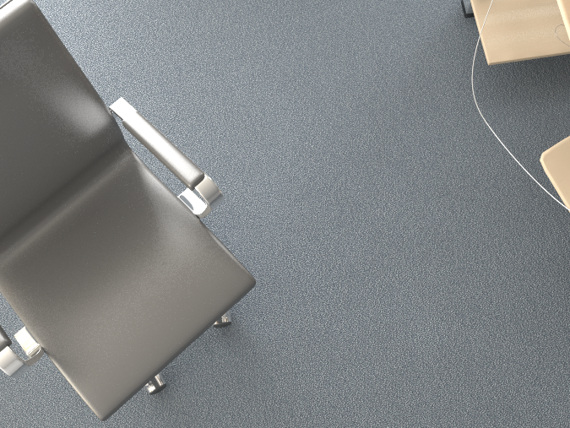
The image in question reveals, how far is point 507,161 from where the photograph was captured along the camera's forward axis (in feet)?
8.06

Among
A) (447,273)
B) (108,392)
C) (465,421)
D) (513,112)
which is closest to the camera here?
(108,392)

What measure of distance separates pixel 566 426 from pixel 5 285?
161 cm

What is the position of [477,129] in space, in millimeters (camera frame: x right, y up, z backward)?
(643, 282, -2501)

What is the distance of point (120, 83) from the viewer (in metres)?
2.62

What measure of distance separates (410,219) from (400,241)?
0.27 ft

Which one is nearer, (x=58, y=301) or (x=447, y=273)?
(x=58, y=301)

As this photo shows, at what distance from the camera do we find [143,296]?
5.89 ft

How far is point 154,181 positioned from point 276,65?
0.86 meters

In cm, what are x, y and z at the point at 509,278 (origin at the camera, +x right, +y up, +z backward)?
(70, -20, -233)

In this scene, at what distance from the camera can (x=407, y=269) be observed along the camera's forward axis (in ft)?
7.71

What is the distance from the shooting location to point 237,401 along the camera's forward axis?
224cm

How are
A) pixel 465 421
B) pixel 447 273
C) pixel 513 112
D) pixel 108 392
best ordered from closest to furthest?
pixel 108 392 → pixel 465 421 → pixel 447 273 → pixel 513 112

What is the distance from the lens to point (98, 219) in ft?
6.28

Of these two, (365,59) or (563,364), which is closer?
(563,364)

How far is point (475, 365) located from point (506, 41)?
1049mm

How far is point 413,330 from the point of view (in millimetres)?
2288

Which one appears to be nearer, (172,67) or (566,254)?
(566,254)

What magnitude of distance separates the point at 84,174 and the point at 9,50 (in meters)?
0.46

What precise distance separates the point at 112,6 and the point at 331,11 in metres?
0.80

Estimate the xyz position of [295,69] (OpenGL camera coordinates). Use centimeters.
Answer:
(4, 50, -261)

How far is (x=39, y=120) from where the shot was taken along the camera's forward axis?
5.40ft

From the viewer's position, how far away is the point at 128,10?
2718 mm
